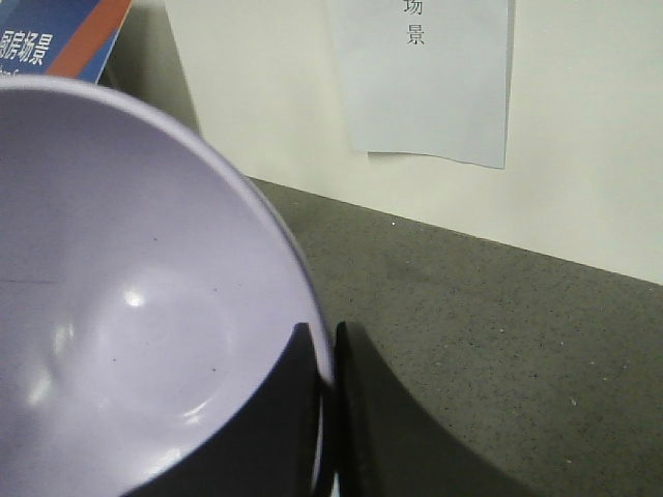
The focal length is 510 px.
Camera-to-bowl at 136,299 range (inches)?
6.3
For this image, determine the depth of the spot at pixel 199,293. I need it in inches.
6.1
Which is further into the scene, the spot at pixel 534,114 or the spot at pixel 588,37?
spot at pixel 534,114
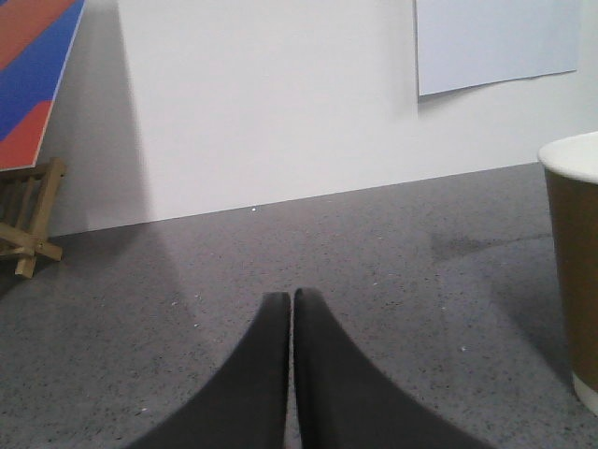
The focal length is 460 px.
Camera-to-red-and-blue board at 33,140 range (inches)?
16.3
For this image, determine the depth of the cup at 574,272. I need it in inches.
8.7
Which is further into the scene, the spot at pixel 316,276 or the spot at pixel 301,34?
spot at pixel 301,34
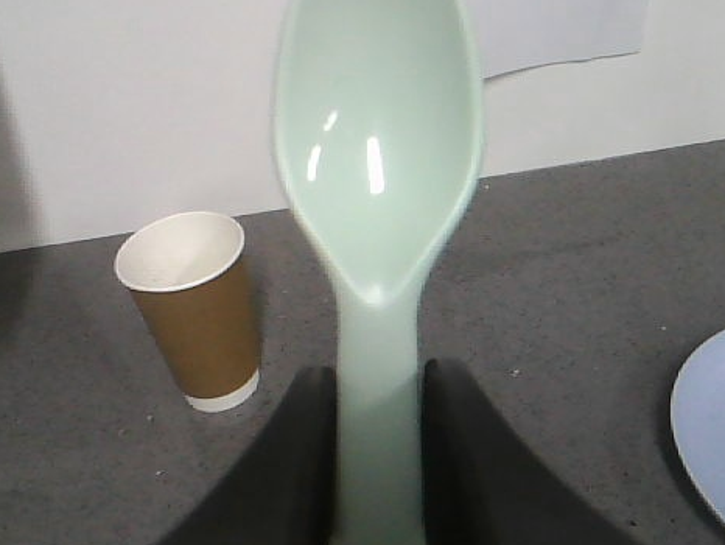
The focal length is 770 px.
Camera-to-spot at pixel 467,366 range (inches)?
23.0
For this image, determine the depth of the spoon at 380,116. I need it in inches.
5.2
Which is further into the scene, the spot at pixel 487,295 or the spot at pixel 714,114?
spot at pixel 714,114
